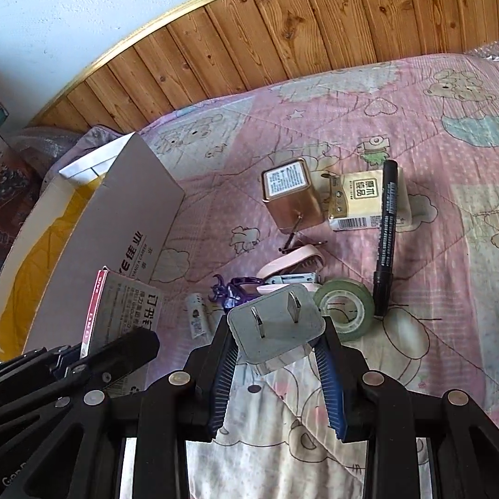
> what is distance between the cream cigarette pack near (362, 205) and the black marker pen near (386, 235)
Use a full sentence.
In the real scene, the cream cigarette pack and the black marker pen are separated by 0.041 metres, point to point.
> Before the grasp: does the copper-coloured square tin fit within a 0.09 metres grip aperture? Yes or no?
Yes.
> Work out how long the copper-coloured square tin is. Use a full sentence.
The actual length of the copper-coloured square tin is close to 0.066 metres.
> For this photo, is the copper-coloured square tin or the black marker pen closer to the camera? Use a full sentence.
Of the copper-coloured square tin and the black marker pen, the camera is closer to the black marker pen.
